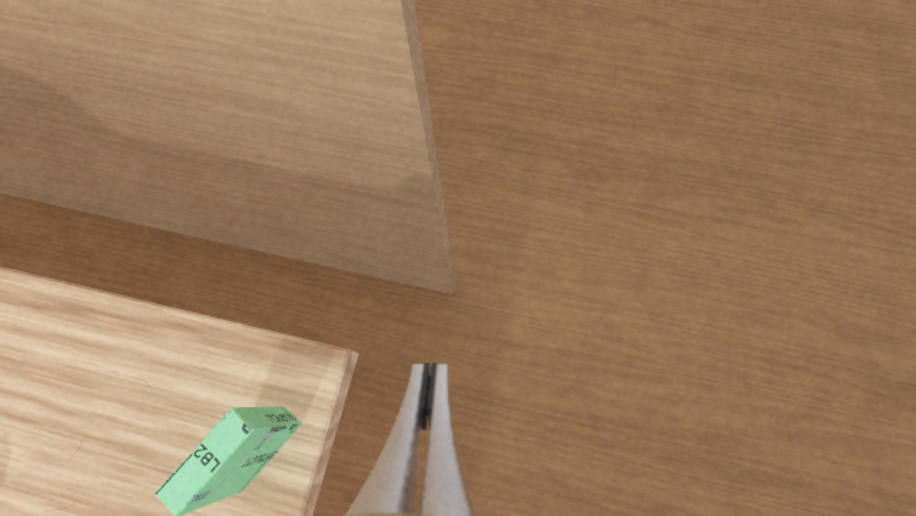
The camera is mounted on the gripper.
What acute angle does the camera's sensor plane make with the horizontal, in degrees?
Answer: 17 deg
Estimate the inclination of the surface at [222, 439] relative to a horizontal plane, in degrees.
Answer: 0 deg
